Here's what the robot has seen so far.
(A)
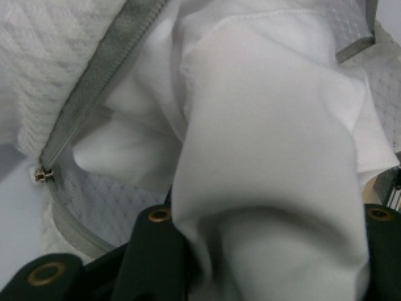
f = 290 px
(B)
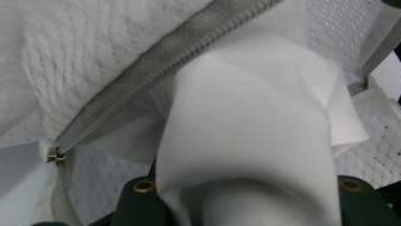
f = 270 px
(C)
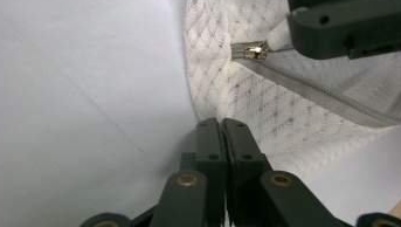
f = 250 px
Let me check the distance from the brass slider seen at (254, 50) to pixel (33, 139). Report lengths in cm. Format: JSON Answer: {"value_cm": 10}
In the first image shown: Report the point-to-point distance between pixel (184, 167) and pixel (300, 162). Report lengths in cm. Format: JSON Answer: {"value_cm": 3}
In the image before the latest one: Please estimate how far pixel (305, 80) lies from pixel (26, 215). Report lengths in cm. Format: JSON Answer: {"value_cm": 14}
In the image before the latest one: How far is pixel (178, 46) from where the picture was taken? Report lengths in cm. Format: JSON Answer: {"value_cm": 7}
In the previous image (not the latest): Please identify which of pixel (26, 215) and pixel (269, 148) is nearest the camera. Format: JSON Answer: {"value": "pixel (269, 148)"}
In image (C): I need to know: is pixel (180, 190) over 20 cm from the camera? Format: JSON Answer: {"value": false}
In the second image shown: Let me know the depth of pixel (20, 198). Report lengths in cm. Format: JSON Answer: {"value_cm": 13}
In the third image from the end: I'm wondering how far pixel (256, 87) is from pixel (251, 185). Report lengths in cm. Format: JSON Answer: {"value_cm": 2}
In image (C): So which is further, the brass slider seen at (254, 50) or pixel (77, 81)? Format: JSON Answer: {"value": "brass slider seen at (254, 50)"}
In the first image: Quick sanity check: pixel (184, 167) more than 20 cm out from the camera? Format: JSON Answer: {"value": false}
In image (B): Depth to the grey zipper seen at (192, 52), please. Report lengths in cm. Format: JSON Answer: {"value_cm": 7}
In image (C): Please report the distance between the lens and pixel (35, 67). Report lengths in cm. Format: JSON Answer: {"value_cm": 9}
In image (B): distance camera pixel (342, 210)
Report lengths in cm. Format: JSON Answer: {"value_cm": 6}
